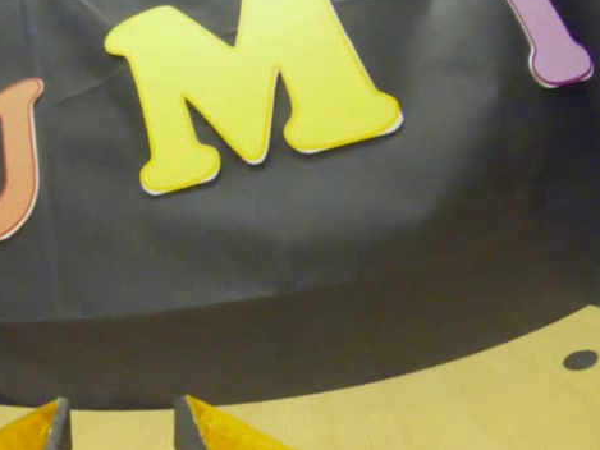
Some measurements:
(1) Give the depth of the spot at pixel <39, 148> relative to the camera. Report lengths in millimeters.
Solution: 542 mm.
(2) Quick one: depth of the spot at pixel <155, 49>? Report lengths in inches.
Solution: 21 in.
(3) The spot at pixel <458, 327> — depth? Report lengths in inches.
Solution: 20 in.
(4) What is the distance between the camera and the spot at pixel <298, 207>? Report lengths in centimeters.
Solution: 51 cm.
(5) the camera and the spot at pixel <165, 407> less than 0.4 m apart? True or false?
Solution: False.
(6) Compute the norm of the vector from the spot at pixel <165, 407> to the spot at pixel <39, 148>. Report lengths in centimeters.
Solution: 50 cm.
